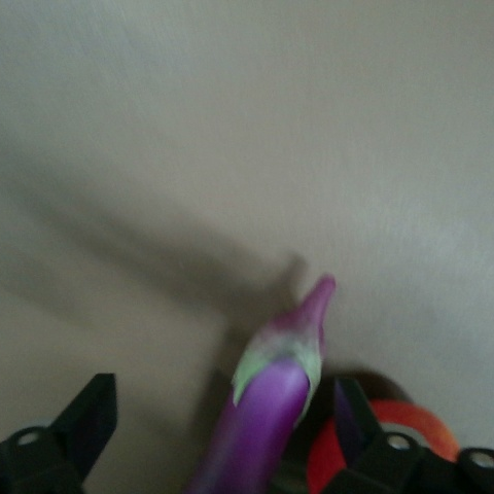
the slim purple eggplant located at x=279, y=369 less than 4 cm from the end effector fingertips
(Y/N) Y
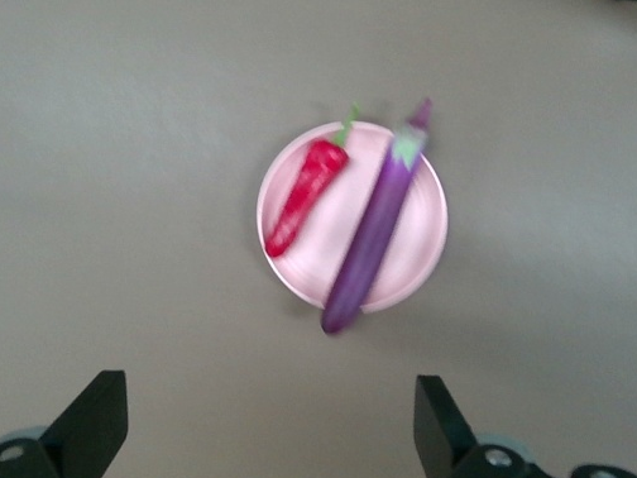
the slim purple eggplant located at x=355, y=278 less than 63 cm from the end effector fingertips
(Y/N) Y
